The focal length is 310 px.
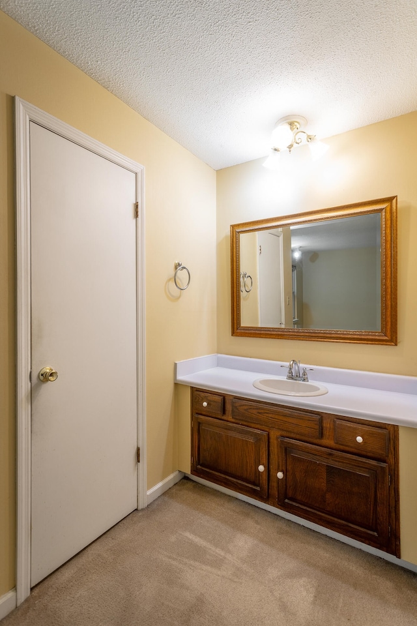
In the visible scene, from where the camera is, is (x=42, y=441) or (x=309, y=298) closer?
(x=42, y=441)

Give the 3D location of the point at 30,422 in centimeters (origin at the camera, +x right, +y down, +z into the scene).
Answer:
(-80, 49, 138)

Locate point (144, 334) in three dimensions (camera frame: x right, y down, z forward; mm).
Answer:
(-412, 136, 1967)

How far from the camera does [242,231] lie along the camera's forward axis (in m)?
2.53

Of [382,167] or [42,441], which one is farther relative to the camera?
[382,167]

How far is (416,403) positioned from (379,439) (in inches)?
13.9

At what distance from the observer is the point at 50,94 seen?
4.78ft

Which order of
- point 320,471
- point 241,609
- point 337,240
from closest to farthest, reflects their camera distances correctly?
point 241,609, point 320,471, point 337,240

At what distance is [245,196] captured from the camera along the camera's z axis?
2.51 metres

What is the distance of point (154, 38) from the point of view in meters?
1.39

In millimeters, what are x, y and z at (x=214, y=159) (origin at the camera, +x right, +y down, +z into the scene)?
(50, -1244, 2482)

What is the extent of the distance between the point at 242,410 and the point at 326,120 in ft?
6.32

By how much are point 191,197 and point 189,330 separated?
104 cm

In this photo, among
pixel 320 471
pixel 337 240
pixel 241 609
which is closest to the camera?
pixel 241 609

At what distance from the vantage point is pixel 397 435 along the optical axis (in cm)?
147

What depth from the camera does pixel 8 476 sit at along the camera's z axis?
51.5 inches

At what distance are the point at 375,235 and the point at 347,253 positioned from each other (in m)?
0.19

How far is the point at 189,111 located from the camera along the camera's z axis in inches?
74.7

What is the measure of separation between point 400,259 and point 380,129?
85 cm

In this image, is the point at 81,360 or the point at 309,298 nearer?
the point at 81,360

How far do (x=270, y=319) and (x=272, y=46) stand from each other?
1.63 meters

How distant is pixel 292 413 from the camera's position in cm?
176

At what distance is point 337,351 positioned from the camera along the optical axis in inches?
83.0
